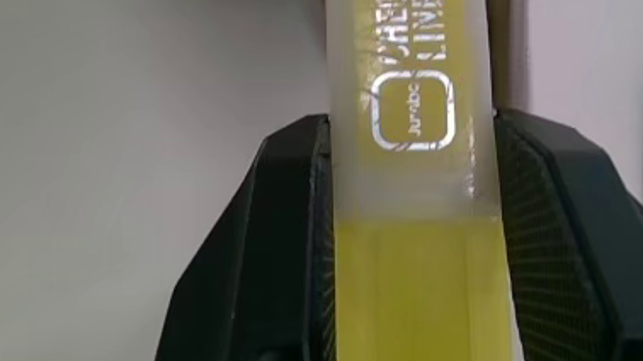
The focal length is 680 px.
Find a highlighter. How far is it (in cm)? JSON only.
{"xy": [409, 33], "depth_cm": 9.8}
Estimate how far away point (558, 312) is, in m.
0.068
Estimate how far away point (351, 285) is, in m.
0.095
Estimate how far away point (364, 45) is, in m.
0.098
